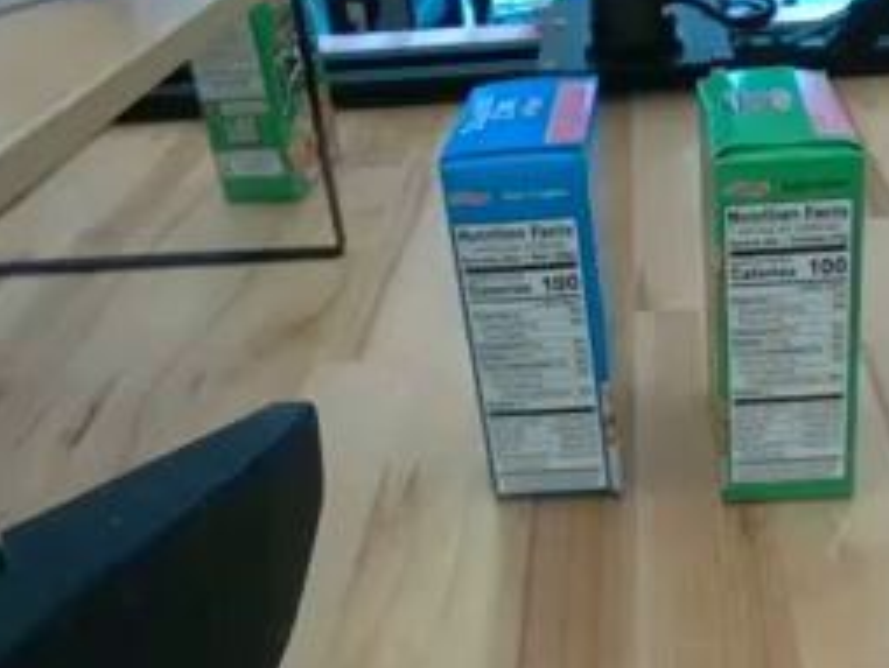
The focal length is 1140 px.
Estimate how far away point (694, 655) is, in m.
0.330
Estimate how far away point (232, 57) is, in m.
0.602
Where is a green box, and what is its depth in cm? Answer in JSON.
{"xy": [782, 169], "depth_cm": 32.5}
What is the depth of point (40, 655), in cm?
6.4
